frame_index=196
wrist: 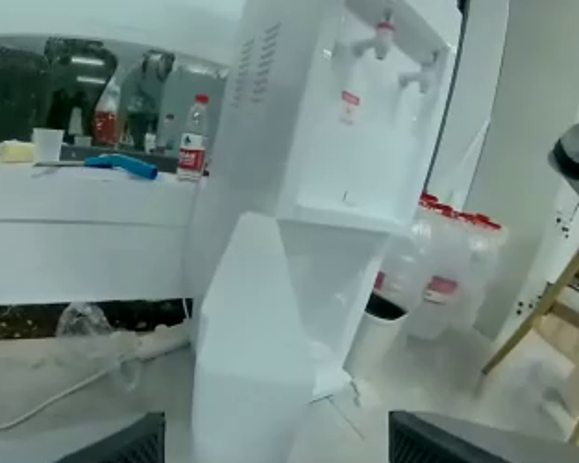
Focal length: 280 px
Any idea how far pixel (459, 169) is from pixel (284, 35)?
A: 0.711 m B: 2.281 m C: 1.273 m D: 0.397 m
C
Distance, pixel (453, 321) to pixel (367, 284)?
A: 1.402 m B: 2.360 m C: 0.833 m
C
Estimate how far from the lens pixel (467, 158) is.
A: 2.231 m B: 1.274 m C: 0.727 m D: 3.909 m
B
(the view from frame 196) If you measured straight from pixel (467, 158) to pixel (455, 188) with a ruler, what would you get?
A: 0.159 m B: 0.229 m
A
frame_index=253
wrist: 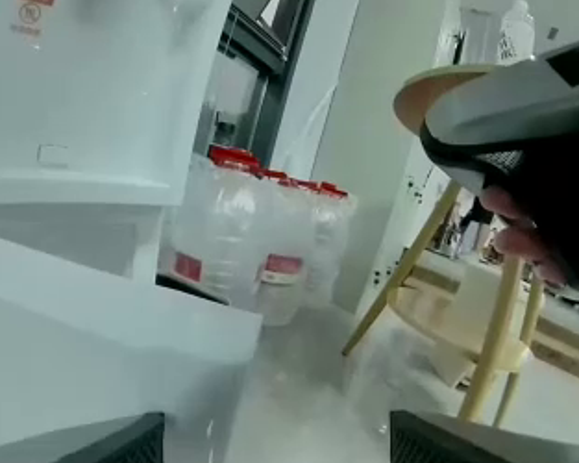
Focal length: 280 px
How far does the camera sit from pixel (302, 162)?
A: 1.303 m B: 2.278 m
A
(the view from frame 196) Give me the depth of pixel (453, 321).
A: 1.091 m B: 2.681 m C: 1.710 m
A
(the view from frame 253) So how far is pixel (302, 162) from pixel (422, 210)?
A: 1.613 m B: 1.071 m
B
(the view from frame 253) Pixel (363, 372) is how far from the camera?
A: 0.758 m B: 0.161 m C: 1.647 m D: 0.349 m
A
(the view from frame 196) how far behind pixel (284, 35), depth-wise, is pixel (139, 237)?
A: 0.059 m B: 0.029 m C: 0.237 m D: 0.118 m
C
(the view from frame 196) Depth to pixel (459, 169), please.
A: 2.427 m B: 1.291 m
B
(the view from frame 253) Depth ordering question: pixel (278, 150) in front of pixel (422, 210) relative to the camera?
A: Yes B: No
A
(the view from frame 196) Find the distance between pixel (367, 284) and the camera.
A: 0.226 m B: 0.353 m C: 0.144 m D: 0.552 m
D
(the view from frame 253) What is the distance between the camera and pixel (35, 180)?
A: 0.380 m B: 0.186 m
B
